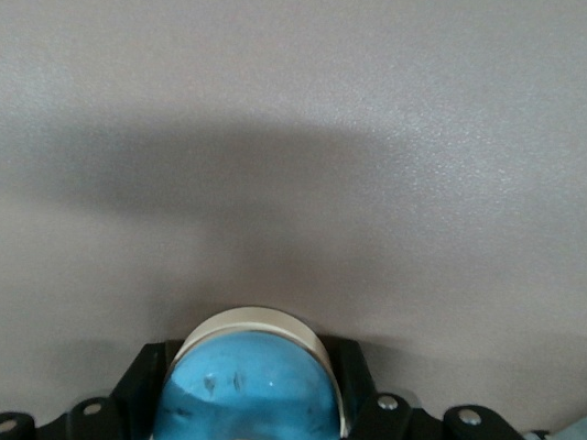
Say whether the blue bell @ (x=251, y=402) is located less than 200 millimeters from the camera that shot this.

Yep

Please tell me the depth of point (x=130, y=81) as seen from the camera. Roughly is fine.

Roughly 141 millimeters from the viewpoint.

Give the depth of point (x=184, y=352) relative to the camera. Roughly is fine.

Looks like 136 millimeters.

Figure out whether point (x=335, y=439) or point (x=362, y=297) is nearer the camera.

Point (x=335, y=439), by the look of it.

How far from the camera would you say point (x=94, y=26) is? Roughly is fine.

Approximately 139 millimeters.

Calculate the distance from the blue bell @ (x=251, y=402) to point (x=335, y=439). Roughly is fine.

My estimate is 28 millimeters.

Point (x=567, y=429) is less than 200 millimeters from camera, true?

Yep

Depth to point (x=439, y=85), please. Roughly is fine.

I'd say 138 millimeters.

